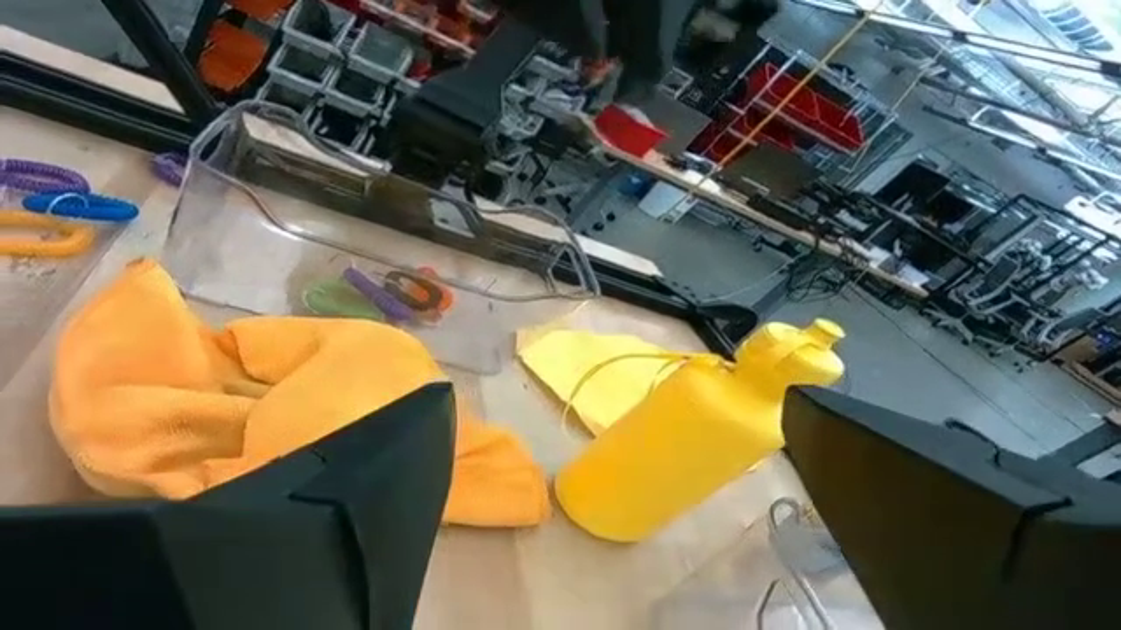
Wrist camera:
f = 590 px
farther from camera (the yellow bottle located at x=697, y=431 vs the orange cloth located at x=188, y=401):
the yellow bottle
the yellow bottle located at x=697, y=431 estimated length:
20.3 cm
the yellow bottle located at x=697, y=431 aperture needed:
6.9 cm
